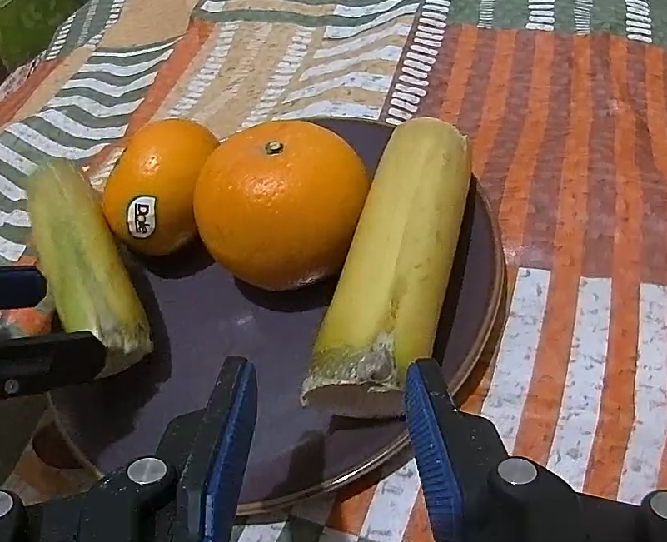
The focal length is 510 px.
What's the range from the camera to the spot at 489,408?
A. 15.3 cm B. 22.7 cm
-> A
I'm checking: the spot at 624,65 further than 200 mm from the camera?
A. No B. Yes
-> B
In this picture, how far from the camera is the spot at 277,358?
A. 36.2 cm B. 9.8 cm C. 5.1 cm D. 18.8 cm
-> D
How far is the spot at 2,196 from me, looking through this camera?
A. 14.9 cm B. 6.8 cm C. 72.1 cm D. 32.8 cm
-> D
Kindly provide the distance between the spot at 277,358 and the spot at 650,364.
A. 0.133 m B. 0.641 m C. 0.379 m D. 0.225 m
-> A
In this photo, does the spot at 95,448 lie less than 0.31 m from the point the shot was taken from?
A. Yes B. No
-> A
